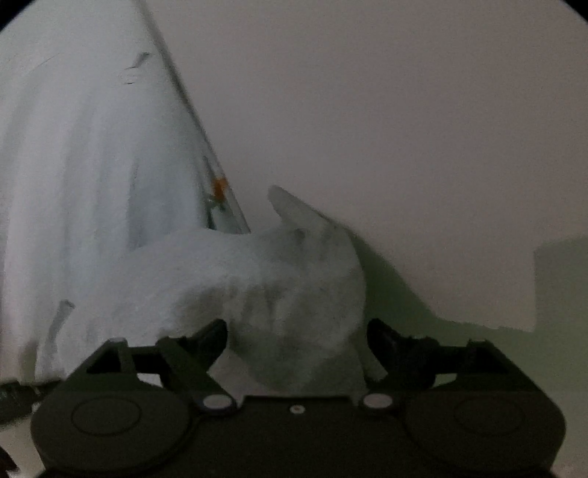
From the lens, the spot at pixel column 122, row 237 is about 27.0 centimetres away.
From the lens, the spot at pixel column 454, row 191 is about 11.0 centimetres away.
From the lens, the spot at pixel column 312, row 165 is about 17.9 centimetres away.
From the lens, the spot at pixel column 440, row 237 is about 13.2 centimetres away.
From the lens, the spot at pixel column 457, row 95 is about 8.2 centimetres away.
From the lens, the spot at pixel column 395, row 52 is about 8.9 centimetres away.
